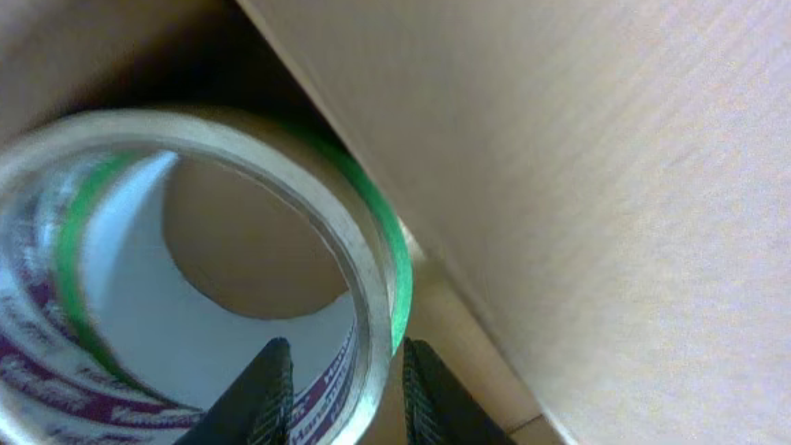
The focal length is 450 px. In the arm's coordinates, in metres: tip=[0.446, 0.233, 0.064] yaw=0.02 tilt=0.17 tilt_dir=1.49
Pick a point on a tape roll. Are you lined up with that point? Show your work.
Tape roll: pixel (41, 395)
Where the gripper would land: (346, 245)
Error right in the image ~ -0.076 m
Error up in the image ~ -0.018 m
Image right, in the arm's axes = (cos(yaw), sin(yaw)) = (cos(0.02), sin(0.02)) = (1.000, 0.020)
Image up, in the arm's axes = (-sin(yaw), cos(yaw)) = (-0.020, 1.000)
Move = error right * image right + error up * image up = -0.076 * (1.000, 0.020) + (-0.018) * (-0.020, 1.000) = (-0.076, -0.020) m
New position = tip + move = (0.446, 0.233) + (-0.076, -0.020) = (0.370, 0.213) m
Length of the move = sqrt((-0.076)**2 + (-0.020)**2) = 0.079 m
Lined up (within 0.02 m)? 0.079 >= 0.02, so no
